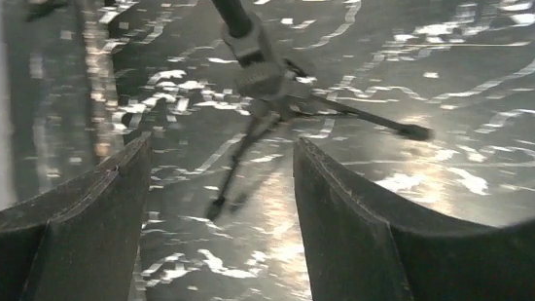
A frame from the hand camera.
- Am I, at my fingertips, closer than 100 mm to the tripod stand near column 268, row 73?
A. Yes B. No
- A
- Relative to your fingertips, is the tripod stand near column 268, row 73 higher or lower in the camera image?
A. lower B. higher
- B
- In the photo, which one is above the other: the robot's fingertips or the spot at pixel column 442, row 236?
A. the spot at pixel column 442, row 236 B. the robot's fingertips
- B
